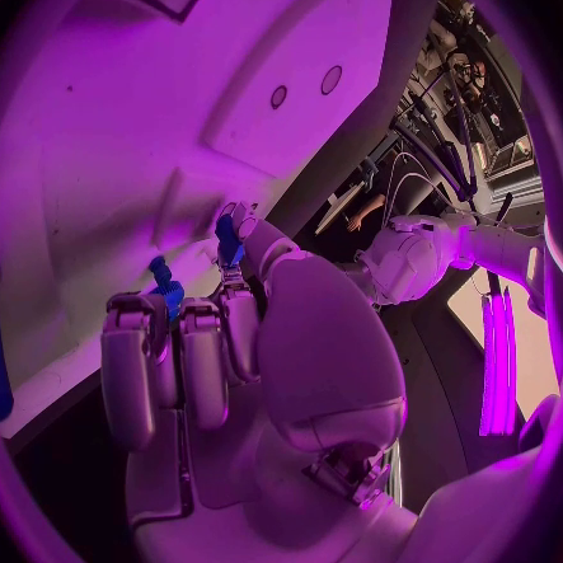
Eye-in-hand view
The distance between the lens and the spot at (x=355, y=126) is 8.7 inches.
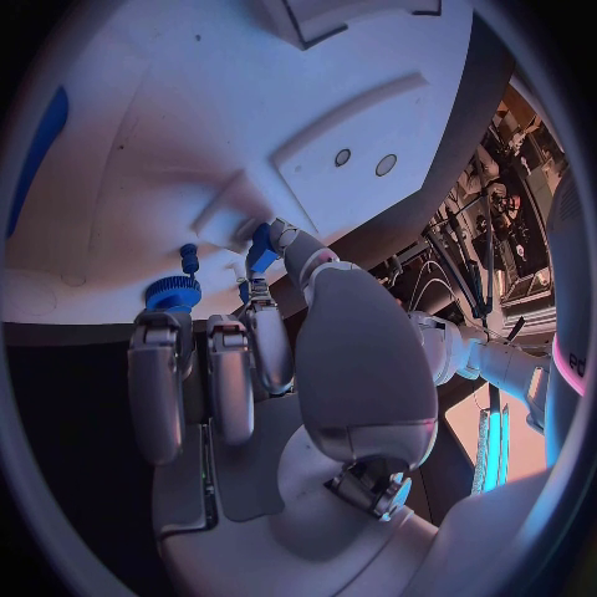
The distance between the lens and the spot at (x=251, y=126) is 2.6 inches.
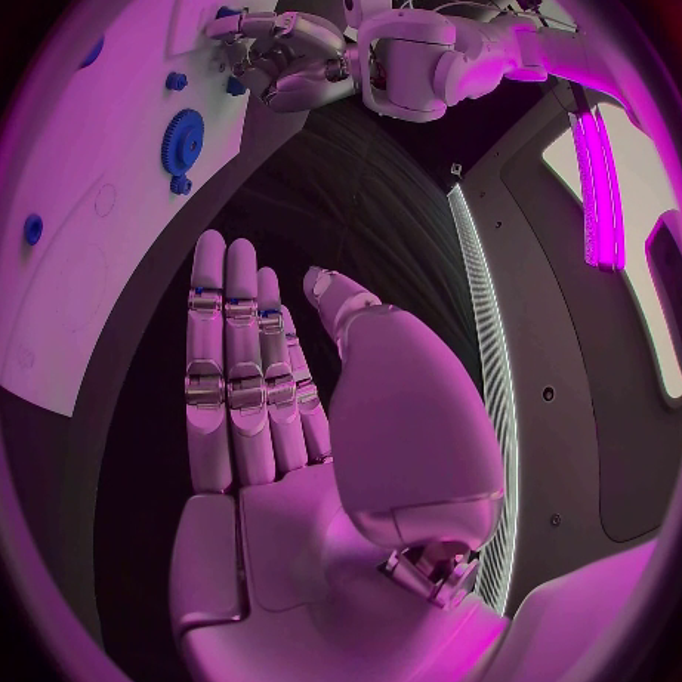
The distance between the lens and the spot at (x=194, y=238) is 11.1 inches.
